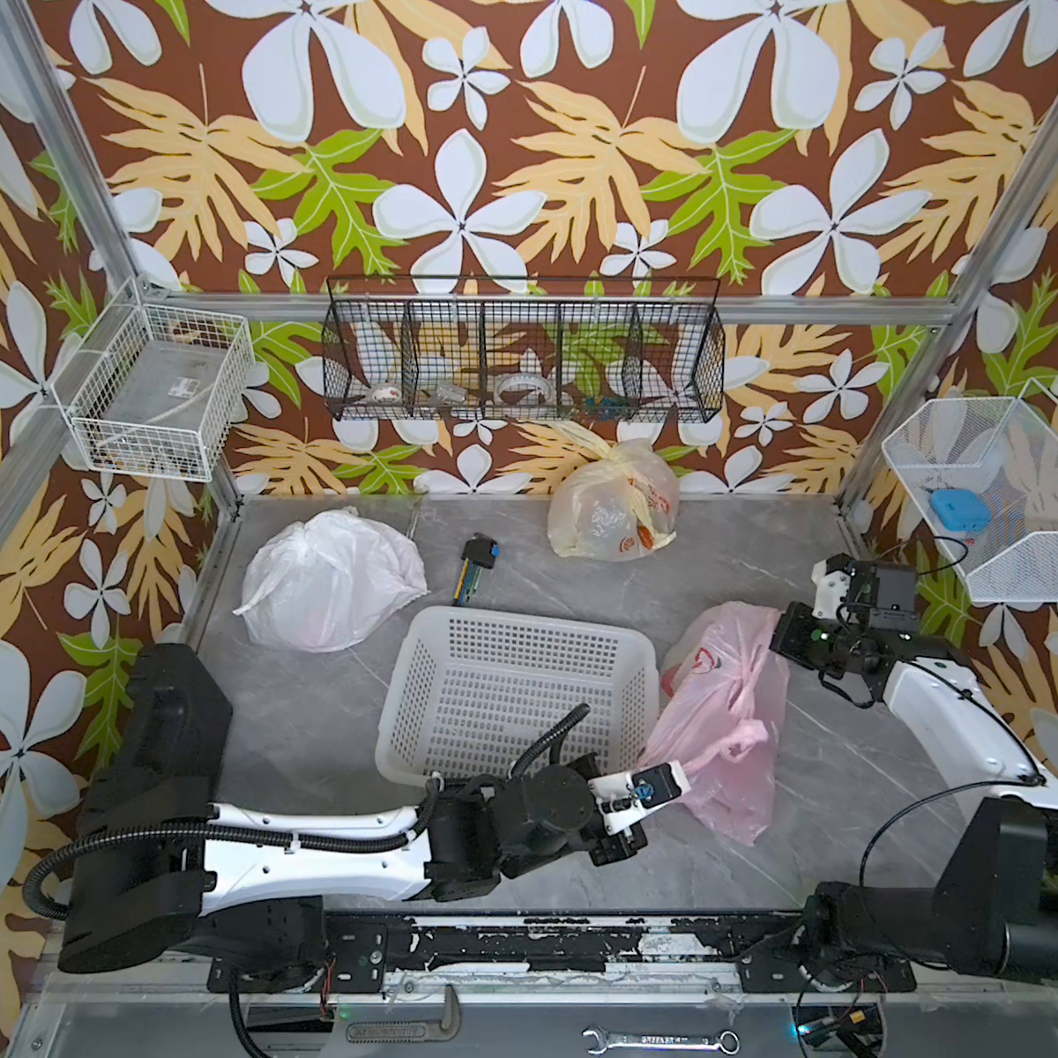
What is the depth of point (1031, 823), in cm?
42.4
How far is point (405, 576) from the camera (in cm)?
101.6
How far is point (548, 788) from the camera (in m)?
0.541
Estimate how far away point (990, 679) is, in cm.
89.7
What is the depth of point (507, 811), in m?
0.531
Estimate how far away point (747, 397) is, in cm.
109.4
